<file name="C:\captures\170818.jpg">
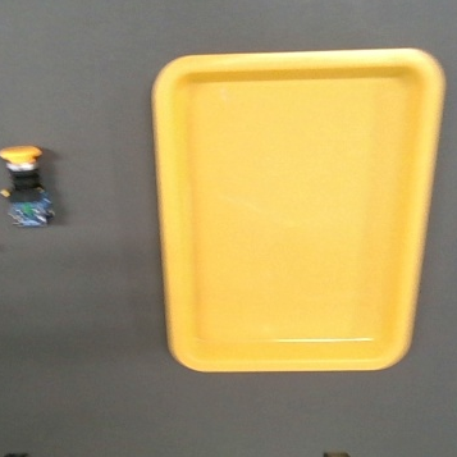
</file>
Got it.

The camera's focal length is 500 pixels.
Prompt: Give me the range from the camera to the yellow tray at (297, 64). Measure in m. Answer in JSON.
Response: {"value_m": 0.446}

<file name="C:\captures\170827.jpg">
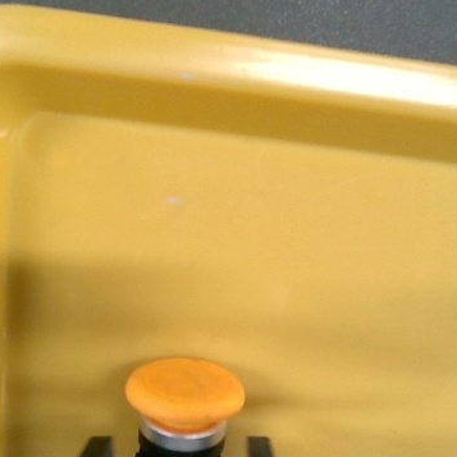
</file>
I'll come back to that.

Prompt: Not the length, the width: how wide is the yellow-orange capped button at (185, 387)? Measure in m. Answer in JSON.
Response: {"value_m": 0.039}

